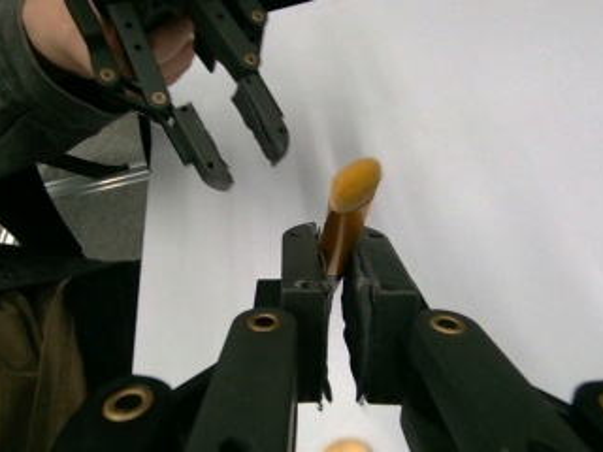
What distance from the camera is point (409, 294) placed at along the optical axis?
7.6 centimetres

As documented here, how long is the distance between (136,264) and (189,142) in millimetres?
339

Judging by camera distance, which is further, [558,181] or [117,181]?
[117,181]

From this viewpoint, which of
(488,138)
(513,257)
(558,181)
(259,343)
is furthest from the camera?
(488,138)

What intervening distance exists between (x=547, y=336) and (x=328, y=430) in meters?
0.127

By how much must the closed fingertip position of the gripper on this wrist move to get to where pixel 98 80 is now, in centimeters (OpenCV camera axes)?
(-9.5, -7.1, 6.4)

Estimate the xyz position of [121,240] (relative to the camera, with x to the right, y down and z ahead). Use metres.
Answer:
(-0.483, 0.038, 1.082)

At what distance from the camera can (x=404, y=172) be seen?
0.991 ft

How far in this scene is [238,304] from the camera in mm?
266

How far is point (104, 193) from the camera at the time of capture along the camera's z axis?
118.1 cm

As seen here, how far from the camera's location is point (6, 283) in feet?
1.245

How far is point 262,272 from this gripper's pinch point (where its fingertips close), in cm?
16.8

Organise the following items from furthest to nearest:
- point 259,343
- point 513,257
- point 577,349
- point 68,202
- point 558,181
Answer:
1. point 68,202
2. point 558,181
3. point 513,257
4. point 577,349
5. point 259,343

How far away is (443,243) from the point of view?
0.263m

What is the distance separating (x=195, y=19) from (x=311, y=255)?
163 millimetres

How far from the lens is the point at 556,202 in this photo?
0.869ft

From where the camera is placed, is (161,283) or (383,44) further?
(383,44)

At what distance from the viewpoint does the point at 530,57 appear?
0.344 m

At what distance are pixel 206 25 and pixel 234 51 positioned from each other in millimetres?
22

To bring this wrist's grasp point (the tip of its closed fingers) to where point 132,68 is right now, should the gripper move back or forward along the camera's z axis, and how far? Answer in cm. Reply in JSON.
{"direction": "forward", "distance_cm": 6.8}

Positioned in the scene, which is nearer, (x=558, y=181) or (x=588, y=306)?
(x=588, y=306)

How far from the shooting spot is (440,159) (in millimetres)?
302

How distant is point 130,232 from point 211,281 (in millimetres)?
904

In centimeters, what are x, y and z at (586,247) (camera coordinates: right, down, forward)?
(16.8, 1.3, 24.4)

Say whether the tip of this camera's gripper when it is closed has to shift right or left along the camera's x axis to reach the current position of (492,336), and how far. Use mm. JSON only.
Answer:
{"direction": "right", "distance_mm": 99}

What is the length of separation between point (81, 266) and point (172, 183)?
19.5cm

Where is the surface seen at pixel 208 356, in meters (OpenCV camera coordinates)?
(-0.058, 0.081, 0.250)
